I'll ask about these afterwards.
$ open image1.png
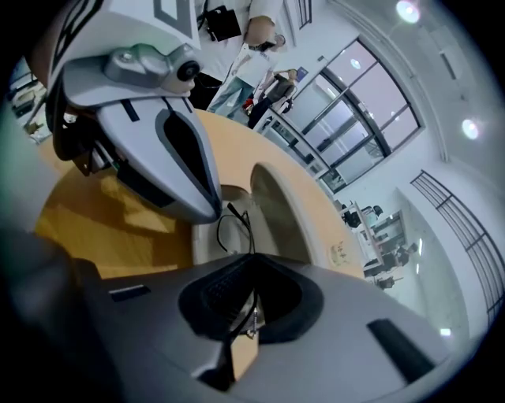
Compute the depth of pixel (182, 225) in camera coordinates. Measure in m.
Approx. 0.12m.
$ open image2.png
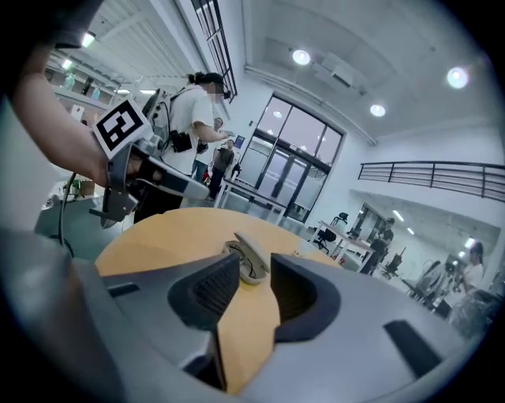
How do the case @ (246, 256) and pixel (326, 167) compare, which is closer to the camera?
The case @ (246, 256).
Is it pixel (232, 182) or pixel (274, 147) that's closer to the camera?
Pixel (232, 182).
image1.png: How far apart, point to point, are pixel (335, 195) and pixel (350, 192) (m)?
Approx. 0.51m.
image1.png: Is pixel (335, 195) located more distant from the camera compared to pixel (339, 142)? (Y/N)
Y.
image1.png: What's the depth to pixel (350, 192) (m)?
Approx. 3.45m.
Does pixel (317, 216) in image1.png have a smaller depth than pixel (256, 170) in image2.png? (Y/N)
Y.
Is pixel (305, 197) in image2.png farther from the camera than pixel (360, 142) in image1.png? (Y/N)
Y.
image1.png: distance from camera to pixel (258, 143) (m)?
Approx. 0.36m.
